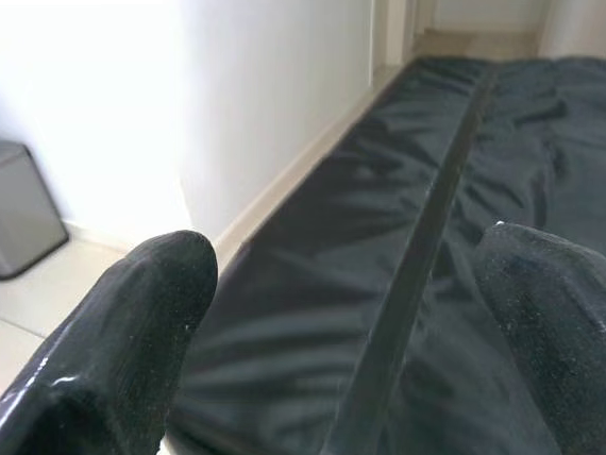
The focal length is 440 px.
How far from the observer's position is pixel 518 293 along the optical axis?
82 millimetres

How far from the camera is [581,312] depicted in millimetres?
65

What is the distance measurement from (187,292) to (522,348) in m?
0.067

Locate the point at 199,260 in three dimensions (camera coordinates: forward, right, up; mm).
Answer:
(92, -22, -7)

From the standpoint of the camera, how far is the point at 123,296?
0.226ft

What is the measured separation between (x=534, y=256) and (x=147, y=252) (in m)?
0.072

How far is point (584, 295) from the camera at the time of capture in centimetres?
6.6

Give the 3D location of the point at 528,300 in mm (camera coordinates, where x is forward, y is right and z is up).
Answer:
(78, 42, -14)

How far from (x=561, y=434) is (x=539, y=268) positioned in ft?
0.093

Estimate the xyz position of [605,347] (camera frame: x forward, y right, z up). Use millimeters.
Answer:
(60, 43, -17)

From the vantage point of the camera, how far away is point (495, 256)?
0.300ft

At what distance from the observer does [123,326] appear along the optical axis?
0.065 metres

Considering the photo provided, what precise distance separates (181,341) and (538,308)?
6.7cm

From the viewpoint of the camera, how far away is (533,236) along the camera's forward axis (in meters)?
0.084

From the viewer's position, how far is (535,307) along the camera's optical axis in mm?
77

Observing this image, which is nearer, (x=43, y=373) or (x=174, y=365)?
(x=43, y=373)

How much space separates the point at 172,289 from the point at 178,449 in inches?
7.51

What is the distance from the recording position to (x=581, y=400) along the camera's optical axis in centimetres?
6.7
